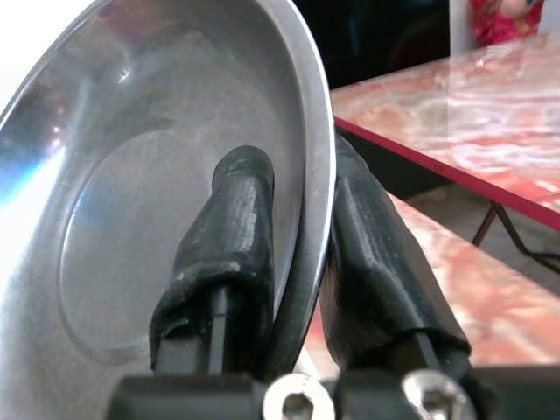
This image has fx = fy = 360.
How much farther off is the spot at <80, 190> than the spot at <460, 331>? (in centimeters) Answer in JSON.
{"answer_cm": 9.5}

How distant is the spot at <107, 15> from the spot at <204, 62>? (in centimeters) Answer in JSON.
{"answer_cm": 5.5}

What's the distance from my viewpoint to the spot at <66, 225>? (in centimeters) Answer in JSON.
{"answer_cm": 17.0}

